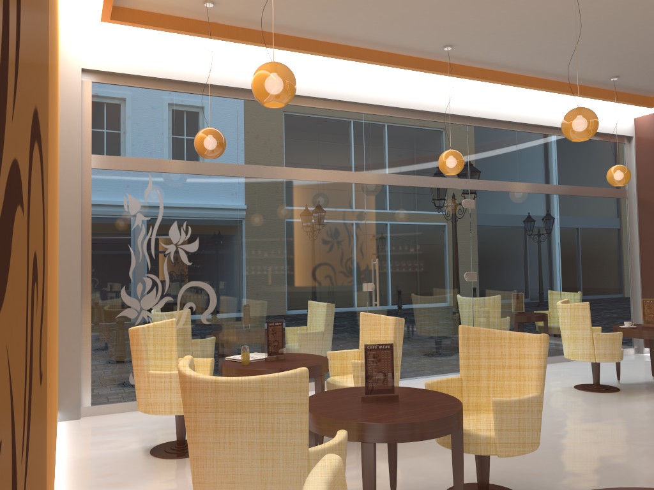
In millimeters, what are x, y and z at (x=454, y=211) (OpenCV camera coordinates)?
(1729, -455, 7686)

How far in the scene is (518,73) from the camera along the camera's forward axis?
7.56m

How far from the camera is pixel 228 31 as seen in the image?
233 inches

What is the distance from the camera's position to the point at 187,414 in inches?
94.9

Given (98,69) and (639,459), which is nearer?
(639,459)

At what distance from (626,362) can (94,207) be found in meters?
7.47

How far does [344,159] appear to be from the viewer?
7020 mm

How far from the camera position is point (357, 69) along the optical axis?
697 centimetres

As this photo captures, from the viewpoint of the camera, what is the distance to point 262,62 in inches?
257

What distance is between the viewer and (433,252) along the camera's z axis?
7.51 m

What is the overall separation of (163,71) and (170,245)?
1865mm

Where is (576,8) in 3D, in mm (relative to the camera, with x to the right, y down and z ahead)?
(2508, -2380, 5697)

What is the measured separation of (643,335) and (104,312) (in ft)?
19.2

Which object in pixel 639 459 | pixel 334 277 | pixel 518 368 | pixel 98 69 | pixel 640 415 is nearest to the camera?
pixel 518 368

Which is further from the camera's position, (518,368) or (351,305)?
(351,305)

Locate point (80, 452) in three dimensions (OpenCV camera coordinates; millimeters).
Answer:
(-1962, 1651, 4513)

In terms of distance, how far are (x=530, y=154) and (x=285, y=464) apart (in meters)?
7.19

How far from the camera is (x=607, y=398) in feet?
19.7

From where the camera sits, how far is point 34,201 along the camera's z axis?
1.03 meters

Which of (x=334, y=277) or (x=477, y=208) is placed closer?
(x=334, y=277)

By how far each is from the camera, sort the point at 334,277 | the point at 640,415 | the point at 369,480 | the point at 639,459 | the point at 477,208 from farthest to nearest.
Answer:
1. the point at 477,208
2. the point at 334,277
3. the point at 640,415
4. the point at 639,459
5. the point at 369,480

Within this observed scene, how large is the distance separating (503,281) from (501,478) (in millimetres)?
4523

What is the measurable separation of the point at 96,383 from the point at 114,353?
33 cm
